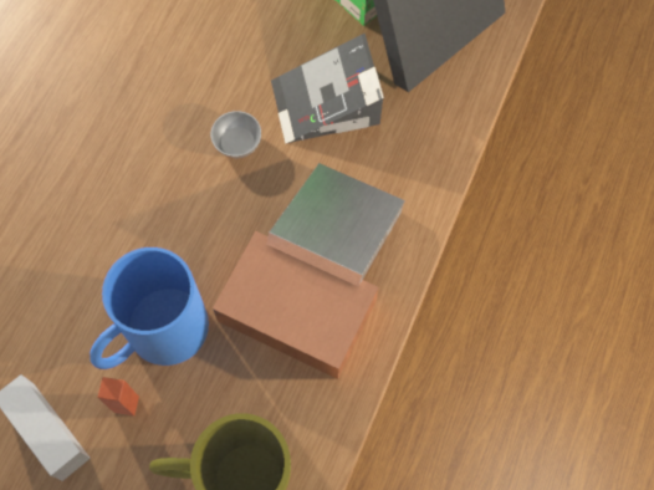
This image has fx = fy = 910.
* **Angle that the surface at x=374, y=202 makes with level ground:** 24°
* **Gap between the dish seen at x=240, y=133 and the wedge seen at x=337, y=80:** 3 centimeters
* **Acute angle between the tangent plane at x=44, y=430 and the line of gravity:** 90°
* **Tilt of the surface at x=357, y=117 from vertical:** 1°
